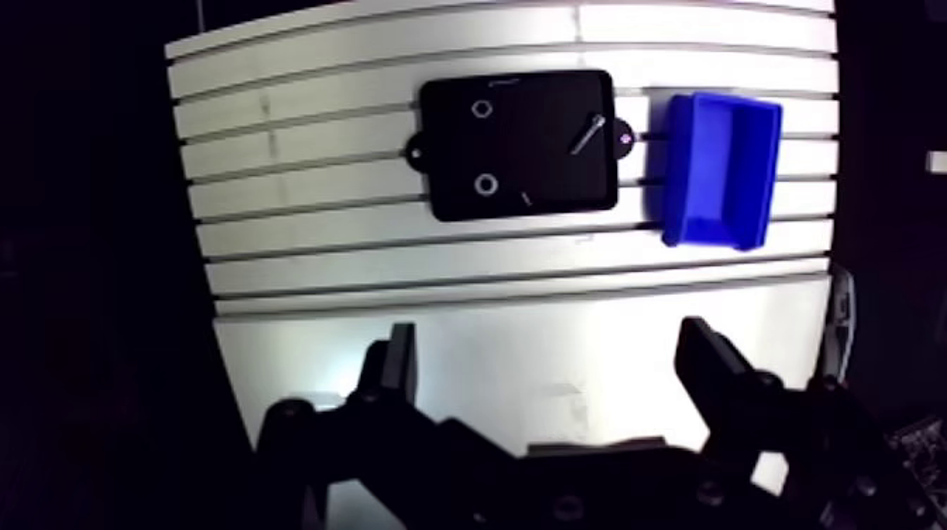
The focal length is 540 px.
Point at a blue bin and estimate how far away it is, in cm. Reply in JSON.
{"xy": [720, 171], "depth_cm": 54.9}
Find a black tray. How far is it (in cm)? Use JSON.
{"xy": [543, 120], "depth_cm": 54.0}
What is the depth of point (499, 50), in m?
0.530
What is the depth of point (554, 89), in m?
0.528
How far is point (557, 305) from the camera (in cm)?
61.0
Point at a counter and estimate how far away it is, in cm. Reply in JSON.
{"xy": [354, 254], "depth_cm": 61.1}
